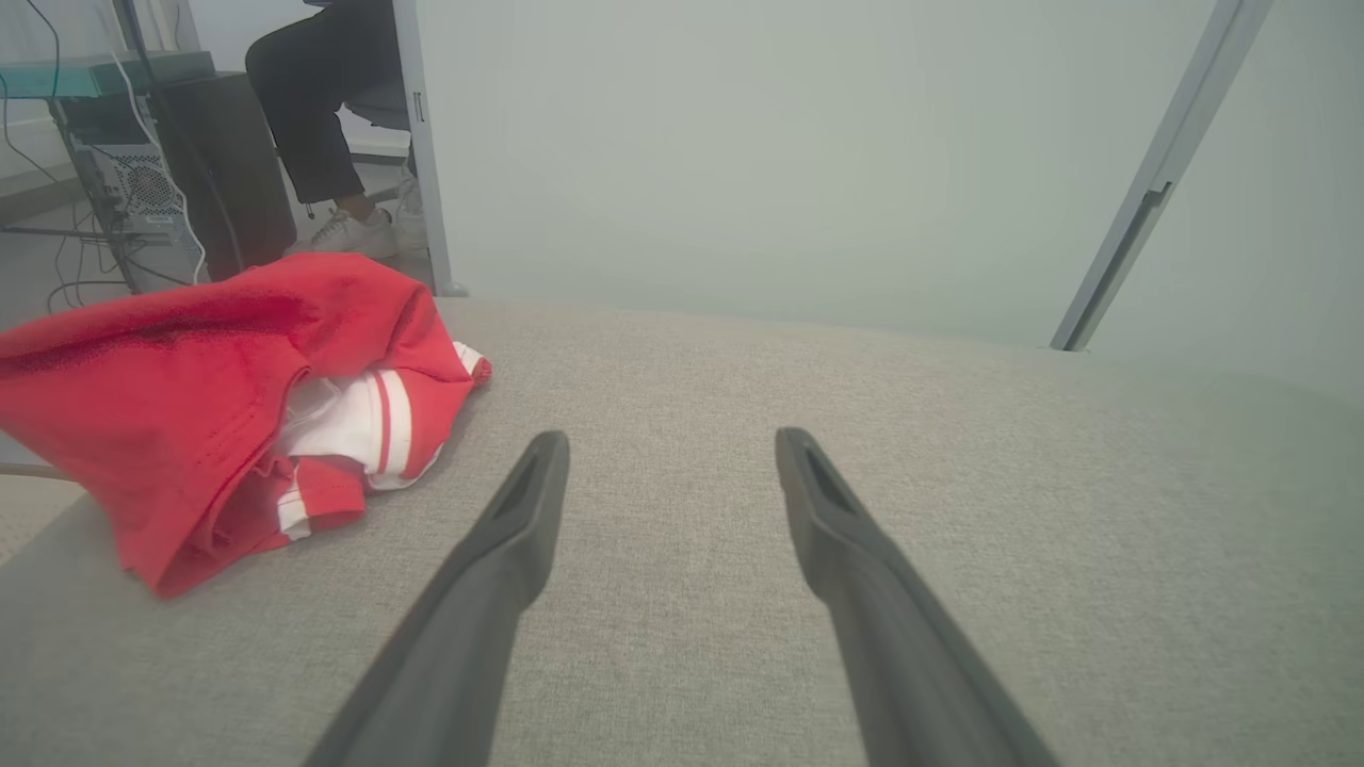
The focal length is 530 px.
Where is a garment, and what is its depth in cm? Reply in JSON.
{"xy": [201, 404], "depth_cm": 21.8}
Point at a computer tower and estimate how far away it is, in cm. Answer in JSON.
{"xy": [128, 191], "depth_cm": 102.2}
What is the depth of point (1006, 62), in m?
0.619
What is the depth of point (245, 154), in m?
1.226
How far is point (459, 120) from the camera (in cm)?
68.6
